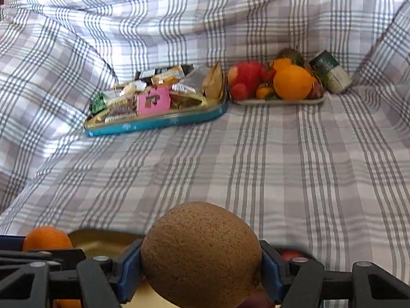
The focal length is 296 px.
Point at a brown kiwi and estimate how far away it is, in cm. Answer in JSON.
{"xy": [201, 257], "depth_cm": 10.7}
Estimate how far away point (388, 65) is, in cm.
44.4
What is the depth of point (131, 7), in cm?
61.0
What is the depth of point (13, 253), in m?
0.13
